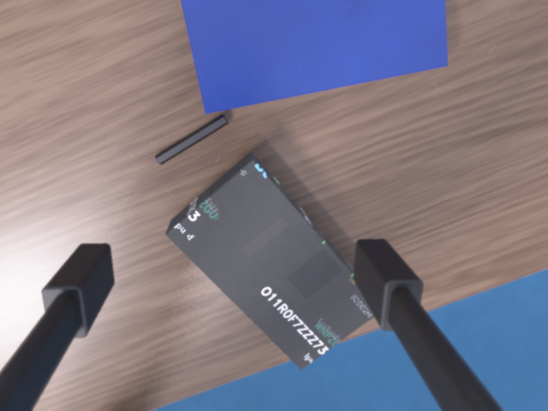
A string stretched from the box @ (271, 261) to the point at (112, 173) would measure 0.140 meters.
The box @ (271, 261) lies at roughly 0.319 meters from the camera.
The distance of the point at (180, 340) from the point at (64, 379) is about 0.112 meters.
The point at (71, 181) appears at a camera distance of 0.319 meters.
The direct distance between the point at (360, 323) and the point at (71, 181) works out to 0.254 meters.
